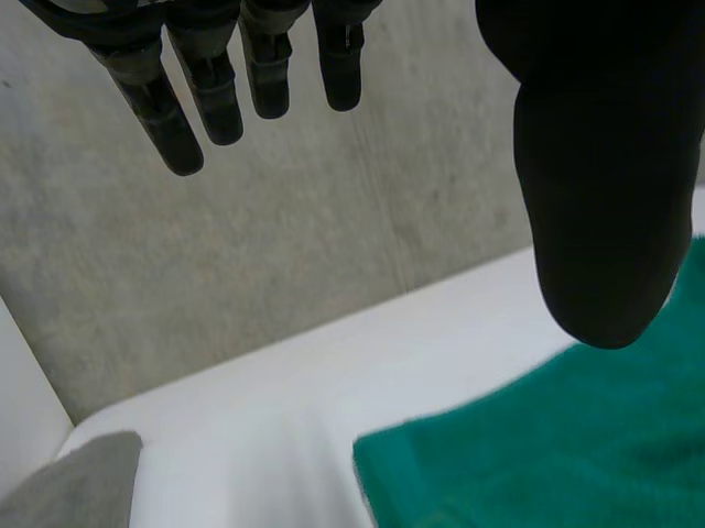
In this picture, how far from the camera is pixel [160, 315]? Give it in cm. The camera is separated from pixel [160, 315] by 66.5 cm.
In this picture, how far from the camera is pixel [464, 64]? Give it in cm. The camera is separated from pixel [464, 64] by 70.3 cm.
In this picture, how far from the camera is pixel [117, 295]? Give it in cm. The camera is separated from pixel [117, 295] by 64.3 cm.
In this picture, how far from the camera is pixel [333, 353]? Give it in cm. The camera is separated from pixel [333, 353] by 61.8 cm.
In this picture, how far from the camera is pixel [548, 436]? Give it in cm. The camera is separated from pixel [548, 436] by 35.0 cm.
